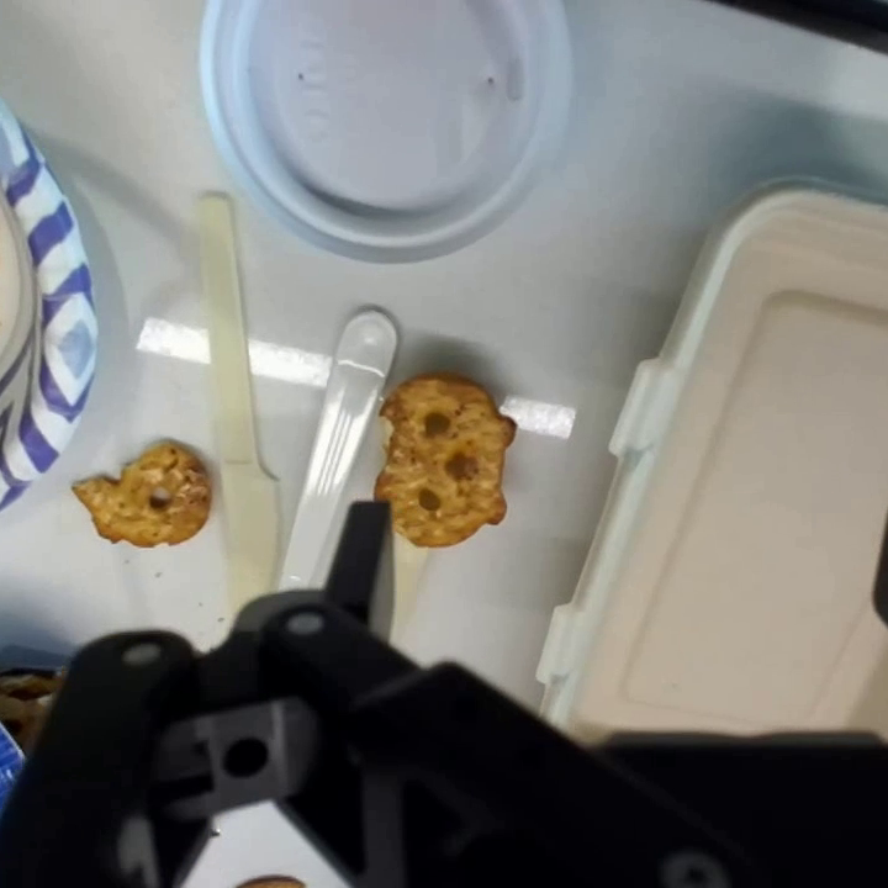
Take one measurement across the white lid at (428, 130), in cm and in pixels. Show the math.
Actual size ≈ 9.3 cm
Endpoints: (213, 130), (565, 130)
Size in the image = 565 - 213 = 352 px
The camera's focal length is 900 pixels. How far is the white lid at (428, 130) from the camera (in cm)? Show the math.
Distance = focal length · actual size / size in the image = 900 · 9.3 / 352 = 23.8 cm
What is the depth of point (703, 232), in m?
0.267
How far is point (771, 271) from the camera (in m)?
0.269
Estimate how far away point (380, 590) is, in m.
0.131
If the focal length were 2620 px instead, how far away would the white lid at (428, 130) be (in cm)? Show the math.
Distance = focal length · actual size / size in the image = 2620 · 9.3 / 352 = 69.2 cm
